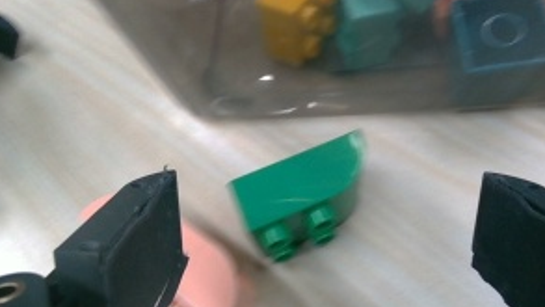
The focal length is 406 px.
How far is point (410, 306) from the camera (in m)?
0.141
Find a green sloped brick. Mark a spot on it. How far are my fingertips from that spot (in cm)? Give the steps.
Where the fingertips would meet: pixel (323, 190), depth ≈ 11.2 cm
Green sloped brick: pixel (302, 196), depth ≈ 13.1 cm
Ahead = object depth - fingertip depth = 13.1 - 11.2 = 1.9 cm
Right of the fingertips ≈ -0.5 cm
Down from the fingertips ≈ 0.3 cm
Distance = √(ahead² + right² + down²) = √(1.9² + (-0.5)² + 0.3²) = 2.0 cm
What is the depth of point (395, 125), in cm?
17.6
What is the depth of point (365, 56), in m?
0.141
